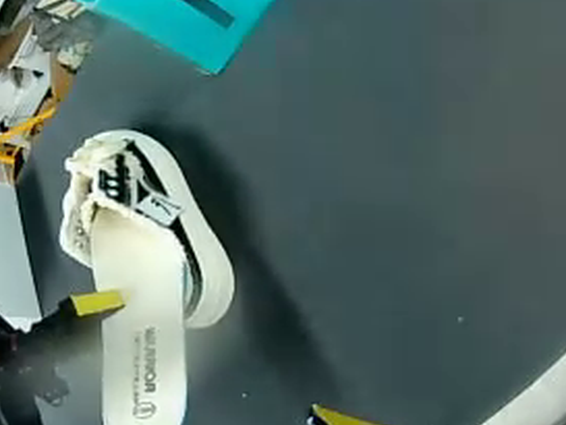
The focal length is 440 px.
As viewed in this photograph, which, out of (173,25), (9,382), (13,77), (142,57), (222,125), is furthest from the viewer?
(13,77)

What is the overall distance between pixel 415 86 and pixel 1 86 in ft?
8.377

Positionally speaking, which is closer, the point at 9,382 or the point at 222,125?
the point at 9,382

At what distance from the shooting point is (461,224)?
0.920 ft

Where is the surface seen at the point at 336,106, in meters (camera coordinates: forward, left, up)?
(0.352, -0.047, 0.086)

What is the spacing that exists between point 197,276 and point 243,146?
0.435 feet

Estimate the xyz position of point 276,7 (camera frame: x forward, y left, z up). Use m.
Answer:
(0.408, -0.006, 0.205)

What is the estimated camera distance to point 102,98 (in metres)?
0.562

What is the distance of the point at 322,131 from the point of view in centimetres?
35.5

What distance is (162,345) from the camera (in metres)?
0.304

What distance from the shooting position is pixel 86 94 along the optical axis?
0.592m

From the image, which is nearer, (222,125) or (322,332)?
(322,332)

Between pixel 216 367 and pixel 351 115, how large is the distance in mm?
239

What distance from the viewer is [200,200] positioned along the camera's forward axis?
41.5 centimetres

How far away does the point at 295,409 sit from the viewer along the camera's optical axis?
311mm

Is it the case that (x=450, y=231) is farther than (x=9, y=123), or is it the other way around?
(x=9, y=123)

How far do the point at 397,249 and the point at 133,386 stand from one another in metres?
0.216

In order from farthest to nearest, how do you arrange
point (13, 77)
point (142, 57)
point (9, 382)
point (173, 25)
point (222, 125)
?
point (13, 77) → point (142, 57) → point (222, 125) → point (173, 25) → point (9, 382)

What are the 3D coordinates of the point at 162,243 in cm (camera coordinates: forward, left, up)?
(34.0, 9.6, -2.5)

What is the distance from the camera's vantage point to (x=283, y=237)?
35.4 cm

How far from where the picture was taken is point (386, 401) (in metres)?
0.278

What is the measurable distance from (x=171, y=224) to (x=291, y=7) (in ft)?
0.795

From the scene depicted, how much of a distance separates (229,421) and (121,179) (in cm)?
22.9
